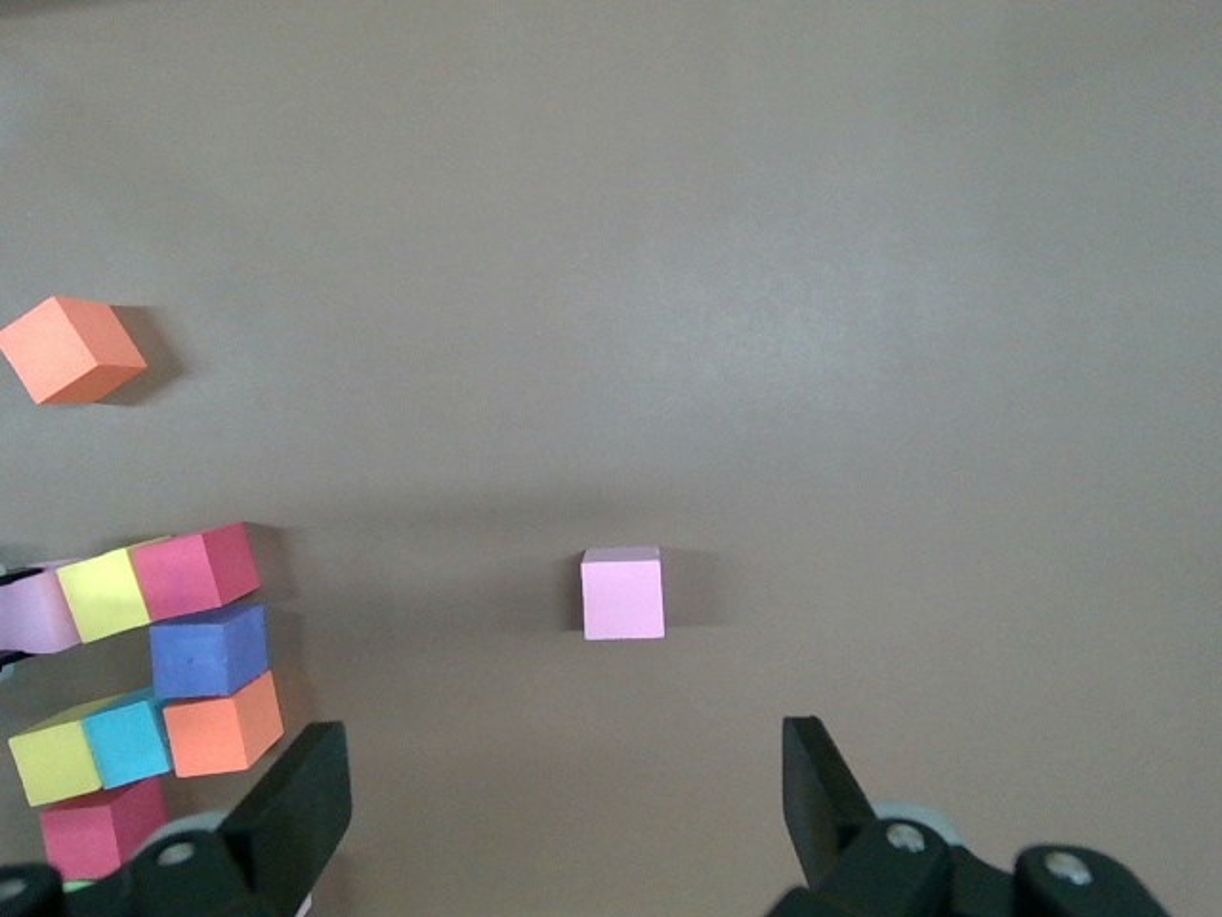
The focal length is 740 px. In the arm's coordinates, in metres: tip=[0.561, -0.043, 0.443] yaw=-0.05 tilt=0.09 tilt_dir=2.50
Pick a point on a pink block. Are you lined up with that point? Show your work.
Pink block: pixel (621, 577)
Spot straight below the gripper: (637, 496)
Gap right in the picture ≈ -0.010 m
Gap up in the picture ≈ -0.054 m
Picture right, in the arm's axes = (cos(yaw), sin(yaw)) = (cos(-0.05), sin(-0.05)) = (0.999, -0.050)
Picture up, in the arm's axes = (-sin(yaw), cos(yaw)) = (0.050, 0.999)
Move = gap right × picture right + gap up × picture up = -0.010 × (0.999, -0.050) + (-0.054) × (0.050, 0.999) = (-0.013, -0.053) m
New position = tip + move = (0.561, -0.043) + (-0.013, -0.053) = (0.548, -0.096) m
Length of the move = √((-0.013)² + (-0.053)²) = 0.055 m
Lined up (within 0.02 m)? 0.055 ≥ 0.02, so no
